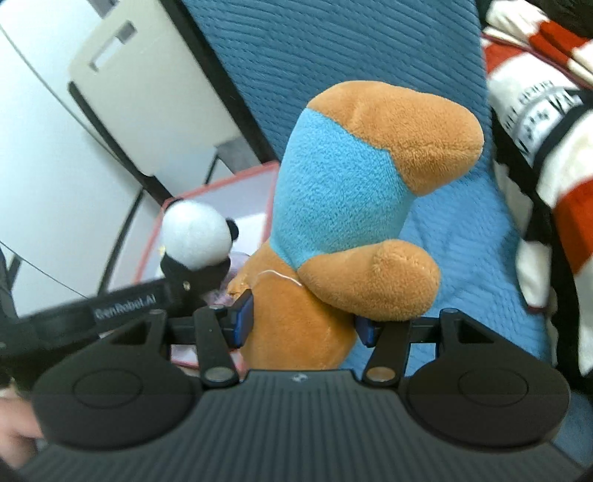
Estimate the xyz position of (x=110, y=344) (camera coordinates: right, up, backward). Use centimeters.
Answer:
(-5.4, -3.1, -6.0)

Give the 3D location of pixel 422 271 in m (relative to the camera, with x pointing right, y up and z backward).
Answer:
(0.036, -0.011, -0.077)

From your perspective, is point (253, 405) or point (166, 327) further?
point (166, 327)

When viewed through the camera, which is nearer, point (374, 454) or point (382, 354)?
point (374, 454)

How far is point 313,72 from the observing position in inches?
11.87

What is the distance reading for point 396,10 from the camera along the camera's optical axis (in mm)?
214

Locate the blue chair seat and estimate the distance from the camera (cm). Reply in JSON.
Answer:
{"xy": [463, 260], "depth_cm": 35.5}

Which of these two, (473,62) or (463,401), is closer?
(463,401)

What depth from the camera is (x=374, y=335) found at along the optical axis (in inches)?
3.37

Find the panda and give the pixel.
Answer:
[196,237]

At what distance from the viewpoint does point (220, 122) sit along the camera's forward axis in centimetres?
41.6

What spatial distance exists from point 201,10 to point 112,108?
295 millimetres

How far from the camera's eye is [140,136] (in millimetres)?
457

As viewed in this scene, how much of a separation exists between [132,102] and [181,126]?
0.116m

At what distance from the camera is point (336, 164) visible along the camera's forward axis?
0.092 m

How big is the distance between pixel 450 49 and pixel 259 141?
31.4 centimetres

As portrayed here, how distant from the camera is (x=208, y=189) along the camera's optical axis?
0.521 meters

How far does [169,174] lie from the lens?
0.528 metres
